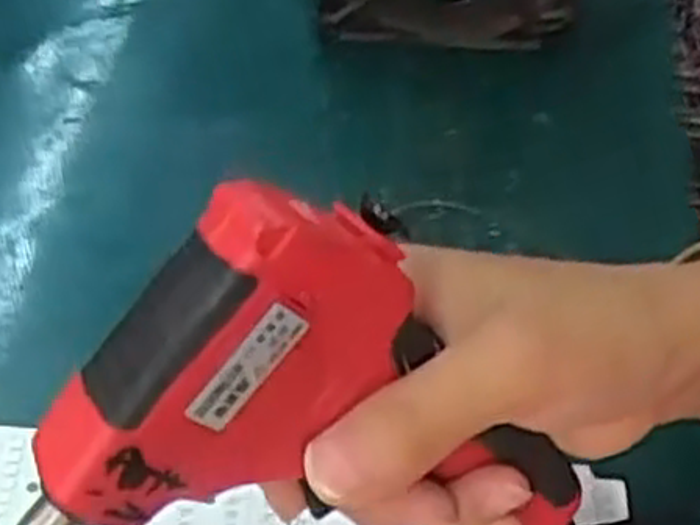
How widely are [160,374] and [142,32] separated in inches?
12.04

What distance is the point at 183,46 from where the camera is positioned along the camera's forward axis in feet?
1.697

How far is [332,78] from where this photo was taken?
508 mm

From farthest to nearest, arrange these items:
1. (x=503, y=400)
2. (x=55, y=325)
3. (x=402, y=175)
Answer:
(x=402, y=175)
(x=55, y=325)
(x=503, y=400)

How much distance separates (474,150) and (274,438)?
0.833ft

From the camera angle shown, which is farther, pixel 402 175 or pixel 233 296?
pixel 402 175

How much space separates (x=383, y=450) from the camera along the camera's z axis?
263 millimetres

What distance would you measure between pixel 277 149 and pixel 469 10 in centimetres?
11.3

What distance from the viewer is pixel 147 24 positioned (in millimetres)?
518

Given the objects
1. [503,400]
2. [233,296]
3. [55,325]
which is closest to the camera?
[233,296]

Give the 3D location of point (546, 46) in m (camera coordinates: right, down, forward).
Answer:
(0.092, -0.102, 0.528)

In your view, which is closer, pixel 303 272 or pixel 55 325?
pixel 303 272

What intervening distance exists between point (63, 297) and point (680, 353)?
0.231 m

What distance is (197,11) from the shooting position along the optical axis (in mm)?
527

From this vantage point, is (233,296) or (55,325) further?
(55,325)

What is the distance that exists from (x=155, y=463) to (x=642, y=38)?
41.4cm

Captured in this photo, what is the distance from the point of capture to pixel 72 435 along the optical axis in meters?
0.248

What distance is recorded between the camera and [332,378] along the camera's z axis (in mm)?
266

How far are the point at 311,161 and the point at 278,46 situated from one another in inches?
2.79

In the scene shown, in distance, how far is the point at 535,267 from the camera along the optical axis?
1.006 feet

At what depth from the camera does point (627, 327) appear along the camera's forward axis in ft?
0.939

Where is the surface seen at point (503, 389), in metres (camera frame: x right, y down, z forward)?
(0.036, 0.030, 0.268)

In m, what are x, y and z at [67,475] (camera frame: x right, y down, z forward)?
(-0.062, 0.046, 0.247)
